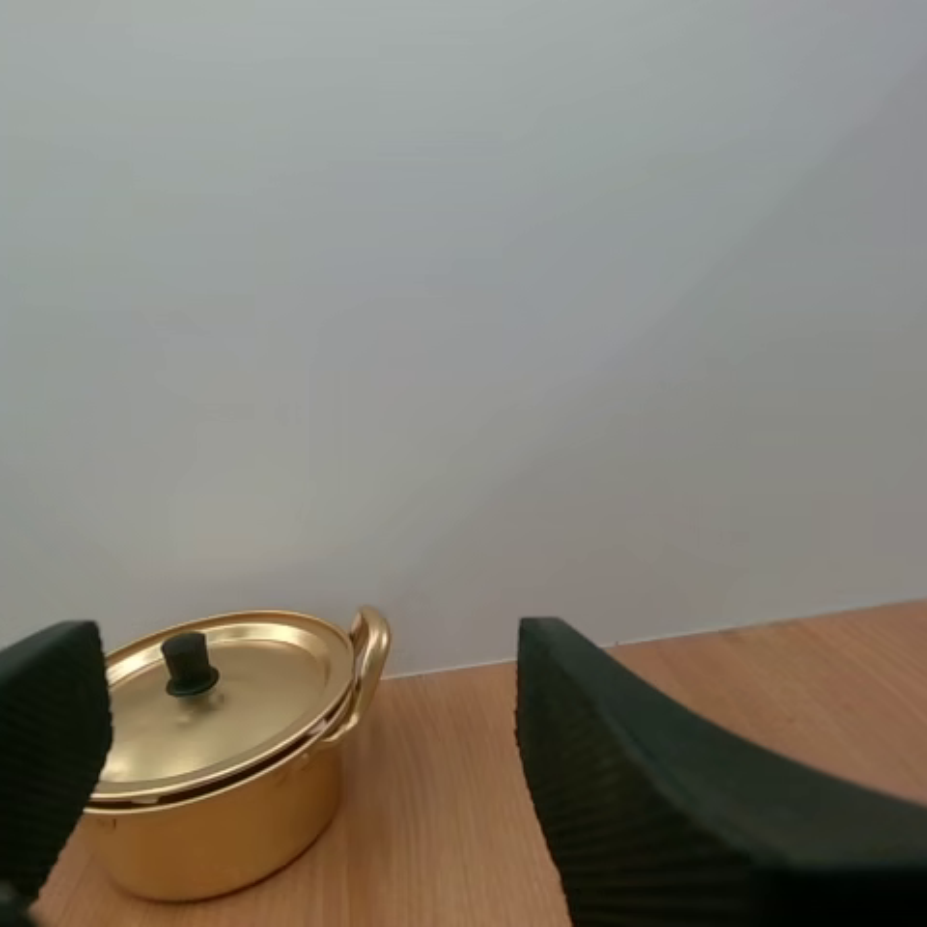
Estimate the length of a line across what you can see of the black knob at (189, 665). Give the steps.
Physical span ≈ 3.1 cm
Opposite edges: (185, 632), (193, 693)
Span in the image = √((193 - 185)² + (693 - 632)²) = 62 px
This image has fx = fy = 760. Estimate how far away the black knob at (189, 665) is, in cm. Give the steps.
Depth = focal length · physical span / span in the image = 760 · 3.1 / 62 = 38.0 cm
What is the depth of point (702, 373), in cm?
46.2
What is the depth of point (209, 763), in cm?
32.6
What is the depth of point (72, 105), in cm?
41.2
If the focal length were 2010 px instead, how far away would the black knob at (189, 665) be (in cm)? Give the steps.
Depth = focal length · physical span / span in the image = 2010 · 3.1 / 62 = 100.5 cm
